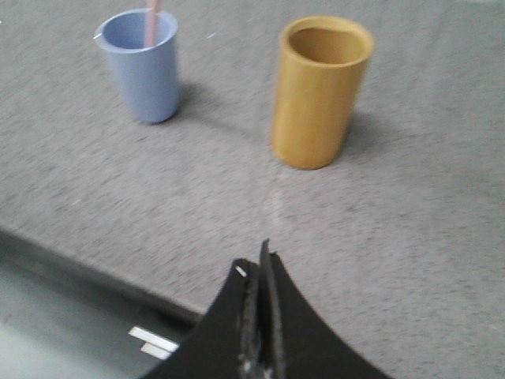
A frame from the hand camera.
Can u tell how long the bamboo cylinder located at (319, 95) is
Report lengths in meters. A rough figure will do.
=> 0.15 m or so.
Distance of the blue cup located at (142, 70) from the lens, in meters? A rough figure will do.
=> Maybe 0.40 m.
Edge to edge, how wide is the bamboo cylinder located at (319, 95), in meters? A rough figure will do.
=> I'd put it at 0.08 m.
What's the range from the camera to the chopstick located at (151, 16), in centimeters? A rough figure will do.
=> 35 cm or so.
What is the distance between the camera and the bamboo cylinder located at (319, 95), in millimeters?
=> Depth: 344 mm.
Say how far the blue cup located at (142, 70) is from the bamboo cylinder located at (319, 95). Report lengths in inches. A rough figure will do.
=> Just about 7 in.
